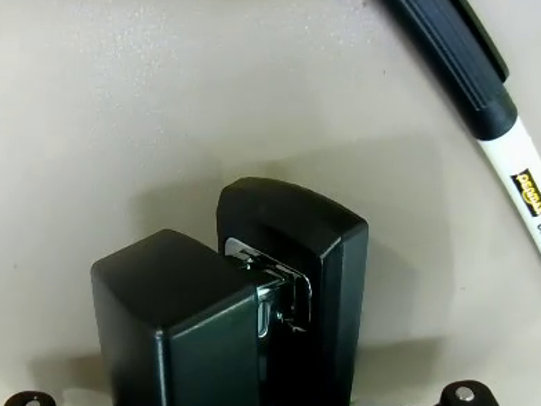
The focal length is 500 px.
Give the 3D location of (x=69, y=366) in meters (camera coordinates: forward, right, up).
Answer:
(0.122, -0.053, -0.043)

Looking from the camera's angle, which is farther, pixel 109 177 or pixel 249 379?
pixel 109 177

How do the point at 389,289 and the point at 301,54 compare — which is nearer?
the point at 301,54

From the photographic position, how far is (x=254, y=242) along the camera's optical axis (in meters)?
0.10

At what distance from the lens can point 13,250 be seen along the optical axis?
10.6 cm

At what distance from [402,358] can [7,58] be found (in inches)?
4.88

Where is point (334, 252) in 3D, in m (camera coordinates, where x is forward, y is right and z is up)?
(0.085, 0.011, -0.008)

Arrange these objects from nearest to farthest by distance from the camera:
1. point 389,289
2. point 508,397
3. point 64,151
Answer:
point 64,151 → point 389,289 → point 508,397

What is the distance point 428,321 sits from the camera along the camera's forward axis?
0.424 ft

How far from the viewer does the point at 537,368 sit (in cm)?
14.6

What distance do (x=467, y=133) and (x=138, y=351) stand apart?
8.3cm

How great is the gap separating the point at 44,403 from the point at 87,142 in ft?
0.20

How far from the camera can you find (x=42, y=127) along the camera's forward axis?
96 mm

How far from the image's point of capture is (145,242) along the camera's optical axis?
8.9cm

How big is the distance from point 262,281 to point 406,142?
1.80 inches

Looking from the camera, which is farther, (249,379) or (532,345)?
(532,345)

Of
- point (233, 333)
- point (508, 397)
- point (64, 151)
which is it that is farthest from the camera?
point (508, 397)

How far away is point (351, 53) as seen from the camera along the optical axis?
98 mm

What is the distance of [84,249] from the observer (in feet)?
0.36

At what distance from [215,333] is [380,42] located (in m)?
0.07

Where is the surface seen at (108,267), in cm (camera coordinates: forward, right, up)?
(8.3, -2.8, -1.1)

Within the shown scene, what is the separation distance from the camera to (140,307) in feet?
0.25

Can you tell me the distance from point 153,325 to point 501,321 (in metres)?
0.11
